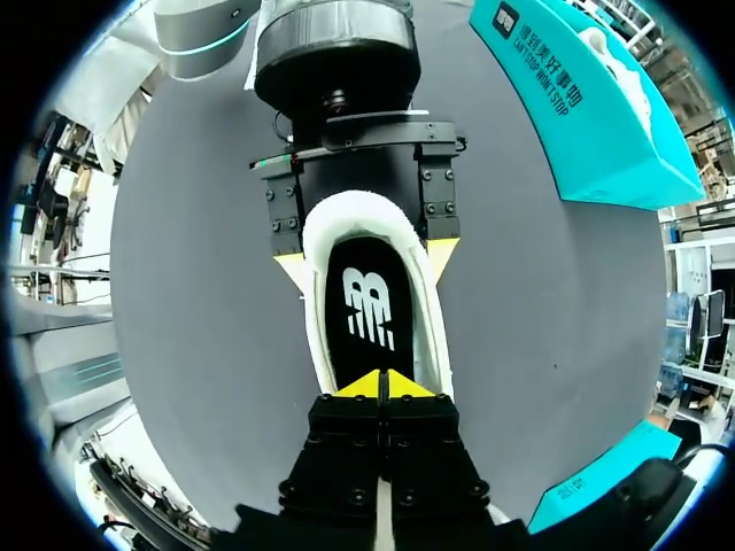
- Which is nearer to the camera, would you say: point (578,168) or point (588,340)? Return JSON.
- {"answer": "point (578,168)"}
- Depth of point (278,367) from the viewer (cm)? A rough figure will do. Return JSON.
- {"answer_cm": 20}
- For this image, determine the depth of point (536,282). Give it in cm. A rough figure will do. Return JSON.
- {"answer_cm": 20}
- Work out how far point (200,158) is from point (247,401). Give it in cm. A rough figure will do. Return JSON.
- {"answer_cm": 28}
- How far off is point (247,401) from whoever took this picture (cm)? A rough figure will do. Return JSON.
- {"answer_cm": 20}
- Can you tell how far point (331,170) is from the camera (cm)? A rough figure will do. Return JSON.
- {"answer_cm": 20}
- In the actual world, point (536,282) is how far from point (588,340) (cm)? A rough figure will do. Return JSON.
- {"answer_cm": 11}
- Say the depth of point (200,158). Give it in cm. A rough figure will do. Return JSON.
- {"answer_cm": 20}
